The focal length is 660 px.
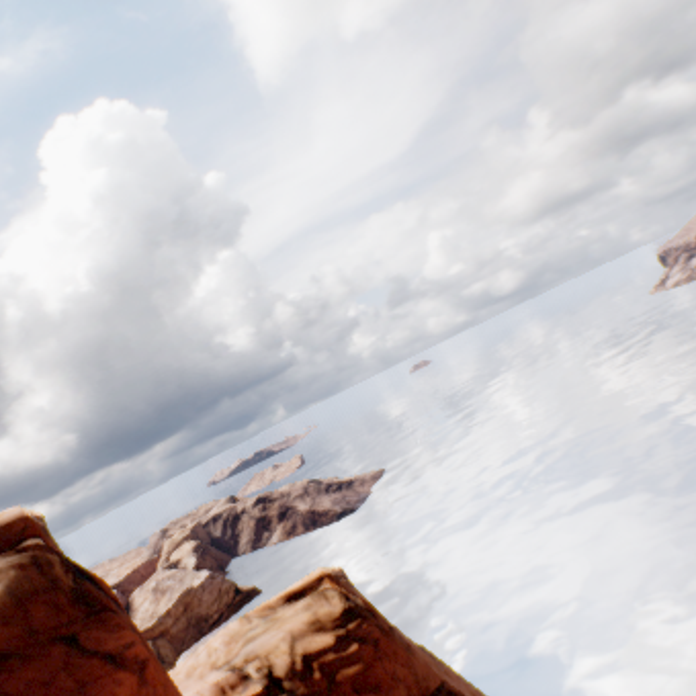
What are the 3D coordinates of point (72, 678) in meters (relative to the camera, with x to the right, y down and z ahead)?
(-3.80, 4.57, 8.34)

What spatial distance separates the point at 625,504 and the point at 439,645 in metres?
26.5

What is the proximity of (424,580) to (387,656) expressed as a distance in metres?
54.9

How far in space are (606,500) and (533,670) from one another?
30125 millimetres

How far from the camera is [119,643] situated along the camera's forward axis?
9.24m

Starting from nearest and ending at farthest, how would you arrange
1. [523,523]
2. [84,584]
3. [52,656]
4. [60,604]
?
1. [52,656]
2. [60,604]
3. [84,584]
4. [523,523]

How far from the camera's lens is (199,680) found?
23.3 meters

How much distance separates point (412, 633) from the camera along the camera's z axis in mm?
64794

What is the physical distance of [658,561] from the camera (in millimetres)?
58295

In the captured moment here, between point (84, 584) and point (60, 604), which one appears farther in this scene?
point (84, 584)

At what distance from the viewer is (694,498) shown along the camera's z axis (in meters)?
67.0

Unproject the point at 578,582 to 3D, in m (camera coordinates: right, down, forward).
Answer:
(20.19, 21.58, 60.66)

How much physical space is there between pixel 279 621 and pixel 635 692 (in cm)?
2928

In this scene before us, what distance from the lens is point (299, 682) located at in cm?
2231

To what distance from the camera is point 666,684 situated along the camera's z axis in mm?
43083

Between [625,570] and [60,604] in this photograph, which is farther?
[625,570]

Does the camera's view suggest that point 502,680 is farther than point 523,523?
No

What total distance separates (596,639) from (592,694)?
21.4ft

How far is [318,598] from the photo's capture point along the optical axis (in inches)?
1083

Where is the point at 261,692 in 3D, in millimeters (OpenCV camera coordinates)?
(-3098, 11948, 21595)

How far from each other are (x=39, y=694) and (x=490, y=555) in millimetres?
72737

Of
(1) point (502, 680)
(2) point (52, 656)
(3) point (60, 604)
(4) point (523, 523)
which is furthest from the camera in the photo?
(4) point (523, 523)

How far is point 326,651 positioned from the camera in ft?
79.3
